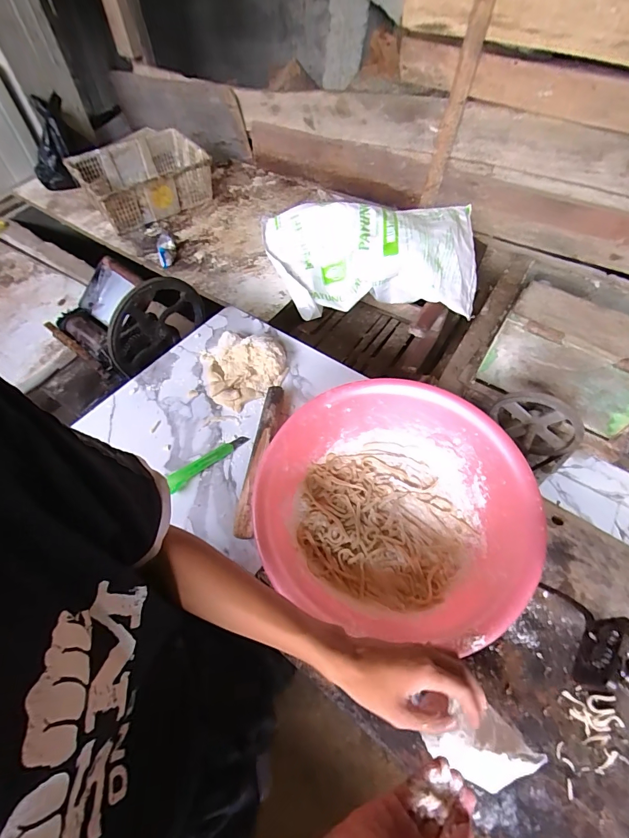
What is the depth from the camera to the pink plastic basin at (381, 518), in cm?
62.3
